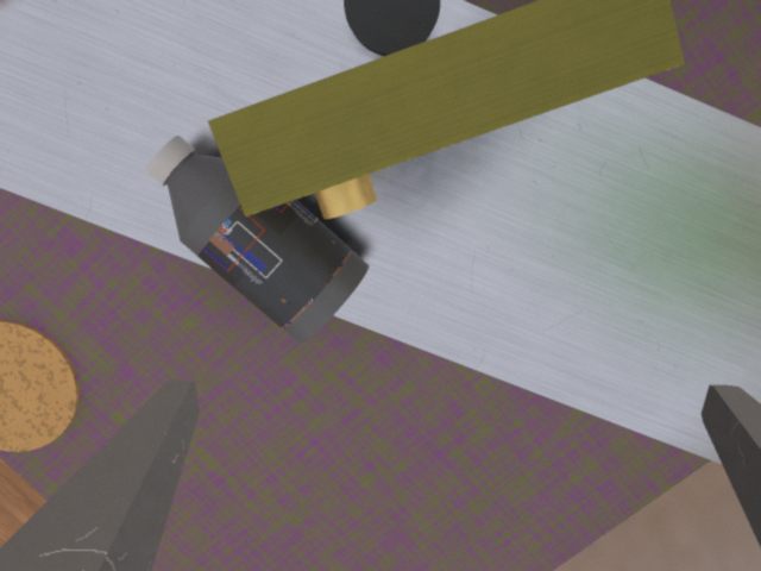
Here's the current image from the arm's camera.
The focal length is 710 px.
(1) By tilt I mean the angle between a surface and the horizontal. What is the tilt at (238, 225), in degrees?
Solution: 11°.
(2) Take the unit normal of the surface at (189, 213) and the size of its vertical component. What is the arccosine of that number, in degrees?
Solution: 40°.
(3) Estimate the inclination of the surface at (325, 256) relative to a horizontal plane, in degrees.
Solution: 48°.
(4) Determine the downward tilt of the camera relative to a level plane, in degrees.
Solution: 75°.
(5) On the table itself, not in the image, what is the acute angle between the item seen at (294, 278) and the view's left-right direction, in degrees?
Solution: 43°.
